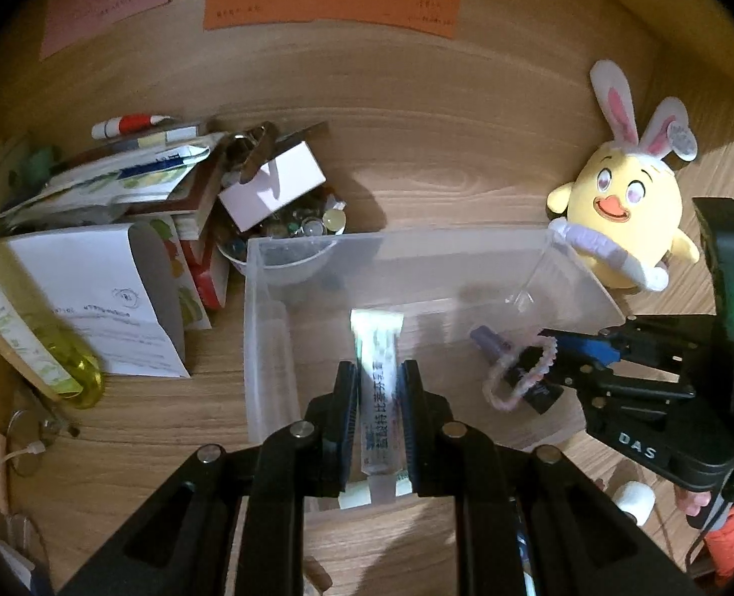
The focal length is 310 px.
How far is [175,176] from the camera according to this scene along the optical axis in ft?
0.434

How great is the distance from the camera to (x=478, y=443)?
2.75 inches

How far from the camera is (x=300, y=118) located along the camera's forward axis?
0.750 ft

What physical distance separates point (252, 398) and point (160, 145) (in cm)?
16.3

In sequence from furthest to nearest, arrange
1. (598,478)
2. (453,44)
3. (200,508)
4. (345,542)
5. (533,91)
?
(533,91)
(453,44)
(598,478)
(345,542)
(200,508)

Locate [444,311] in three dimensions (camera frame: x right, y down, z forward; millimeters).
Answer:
(68, 11, 263)

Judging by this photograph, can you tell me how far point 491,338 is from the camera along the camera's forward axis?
224mm

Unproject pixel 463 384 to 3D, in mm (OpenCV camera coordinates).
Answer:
(72, 65, 217)

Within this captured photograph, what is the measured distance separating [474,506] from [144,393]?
236 mm

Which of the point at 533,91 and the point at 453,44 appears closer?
the point at 453,44

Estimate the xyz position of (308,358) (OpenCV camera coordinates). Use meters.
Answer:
(-0.044, 0.045, 0.222)

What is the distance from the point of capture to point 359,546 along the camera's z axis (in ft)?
0.453

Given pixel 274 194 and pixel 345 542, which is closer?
pixel 345 542

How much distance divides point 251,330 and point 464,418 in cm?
15.3

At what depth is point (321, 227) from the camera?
0.758ft

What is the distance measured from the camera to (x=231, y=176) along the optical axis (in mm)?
198

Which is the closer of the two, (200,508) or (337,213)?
(200,508)

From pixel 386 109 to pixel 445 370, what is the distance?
0.228 meters

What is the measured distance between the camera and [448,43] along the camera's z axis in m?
0.194

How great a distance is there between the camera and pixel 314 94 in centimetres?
21.5

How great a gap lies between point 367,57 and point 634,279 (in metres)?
0.334

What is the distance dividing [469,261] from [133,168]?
0.828ft

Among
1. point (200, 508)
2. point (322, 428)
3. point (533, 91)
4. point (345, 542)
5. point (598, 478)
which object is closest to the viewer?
point (200, 508)
